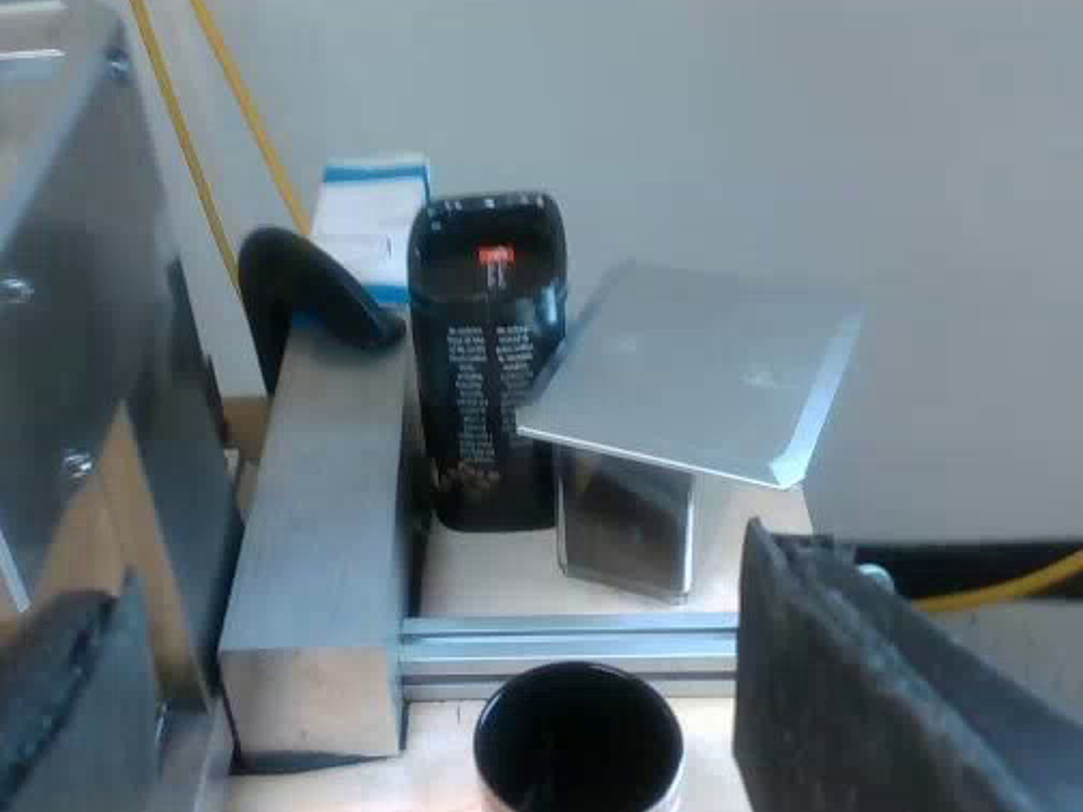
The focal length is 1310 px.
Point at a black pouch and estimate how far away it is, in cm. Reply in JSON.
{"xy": [488, 361], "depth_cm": 67.9}
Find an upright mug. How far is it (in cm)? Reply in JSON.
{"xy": [579, 770], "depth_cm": 56.7}
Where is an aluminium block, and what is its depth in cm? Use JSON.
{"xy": [321, 544], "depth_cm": 64.5}
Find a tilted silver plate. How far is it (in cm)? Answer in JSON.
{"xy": [699, 372], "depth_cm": 64.9}
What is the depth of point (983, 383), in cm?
138.3
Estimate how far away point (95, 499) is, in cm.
53.5
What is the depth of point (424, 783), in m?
0.626
